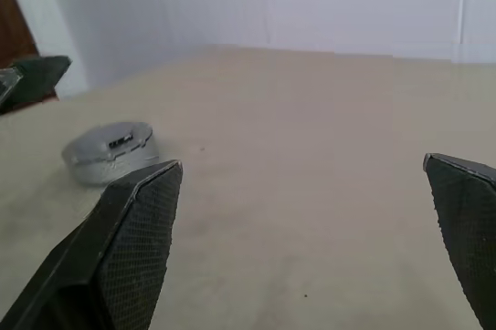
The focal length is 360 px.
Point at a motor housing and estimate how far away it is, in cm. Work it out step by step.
Pixel: (109, 151)
Edge pixels: (69, 169), (152, 133)
Apparent size = √((152 − 69)² + (169 − 133)²) = 90 px
True size ≈ 9.0 cm
Distance from the camera = focal length × true size ÷ apparent size = 360 × 9.0 ÷ 90 = 36.0 cm
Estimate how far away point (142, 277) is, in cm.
7.4
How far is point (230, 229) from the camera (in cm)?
27.9
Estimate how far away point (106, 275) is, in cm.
6.0
